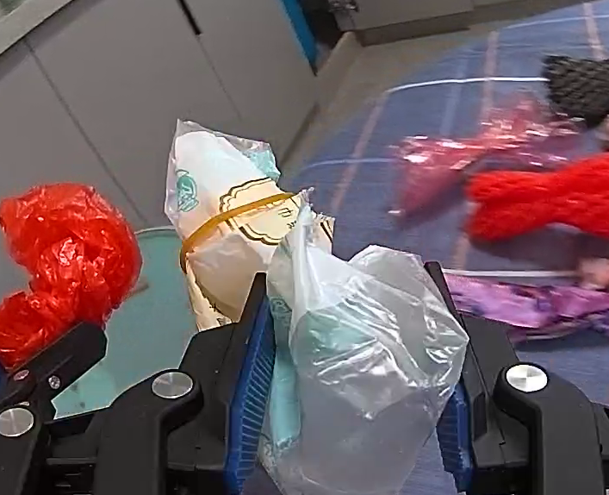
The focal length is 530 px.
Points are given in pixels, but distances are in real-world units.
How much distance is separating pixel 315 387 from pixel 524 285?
182 millimetres

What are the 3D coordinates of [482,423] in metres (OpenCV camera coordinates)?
(0.027, 0.029, 0.078)

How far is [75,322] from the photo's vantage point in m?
0.207

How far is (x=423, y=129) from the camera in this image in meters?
0.375

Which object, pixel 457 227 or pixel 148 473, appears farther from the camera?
pixel 457 227

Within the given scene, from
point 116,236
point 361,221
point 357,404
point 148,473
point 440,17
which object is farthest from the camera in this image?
point 440,17

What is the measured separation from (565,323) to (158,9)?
1.035 meters

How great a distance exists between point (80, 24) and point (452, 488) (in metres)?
0.931

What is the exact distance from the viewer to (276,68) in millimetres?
1403

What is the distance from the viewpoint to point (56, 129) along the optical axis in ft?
2.711

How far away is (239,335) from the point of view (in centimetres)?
9.9

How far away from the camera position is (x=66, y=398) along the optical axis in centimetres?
45.0

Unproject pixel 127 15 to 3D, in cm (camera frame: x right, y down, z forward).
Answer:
(-35.8, -44.0, 93.4)

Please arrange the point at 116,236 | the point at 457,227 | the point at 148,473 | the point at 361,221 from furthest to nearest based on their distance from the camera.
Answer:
the point at 361,221 > the point at 457,227 > the point at 116,236 > the point at 148,473

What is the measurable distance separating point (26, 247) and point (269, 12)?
1.312 m

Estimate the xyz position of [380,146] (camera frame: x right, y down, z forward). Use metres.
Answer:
(0.056, -0.074, 0.382)

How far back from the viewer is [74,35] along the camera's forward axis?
2.730 ft

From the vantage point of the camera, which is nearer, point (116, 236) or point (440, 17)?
point (116, 236)

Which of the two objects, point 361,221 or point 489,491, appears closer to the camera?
point 489,491

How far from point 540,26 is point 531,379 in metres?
0.426

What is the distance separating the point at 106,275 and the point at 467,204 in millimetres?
212

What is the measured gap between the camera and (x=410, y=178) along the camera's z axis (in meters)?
0.302

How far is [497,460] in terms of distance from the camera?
0.071m
